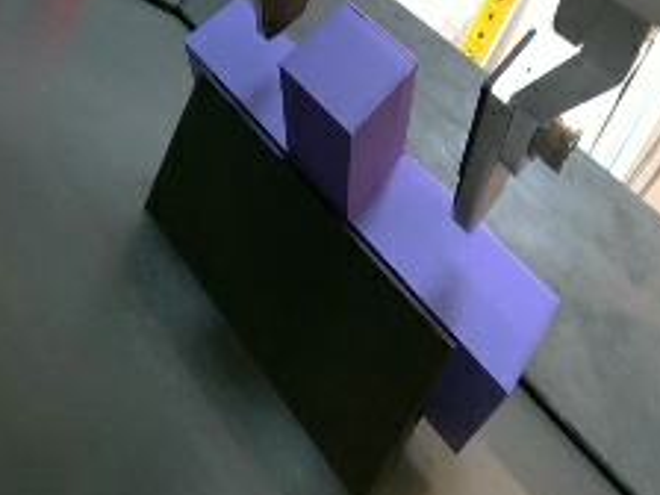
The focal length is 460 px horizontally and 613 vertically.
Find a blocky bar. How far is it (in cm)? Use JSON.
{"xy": [349, 110], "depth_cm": 13.0}
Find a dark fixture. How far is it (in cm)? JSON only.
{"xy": [269, 281], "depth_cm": 16.1}
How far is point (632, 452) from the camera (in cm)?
31.5
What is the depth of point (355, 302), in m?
0.147
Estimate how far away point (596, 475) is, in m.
0.303
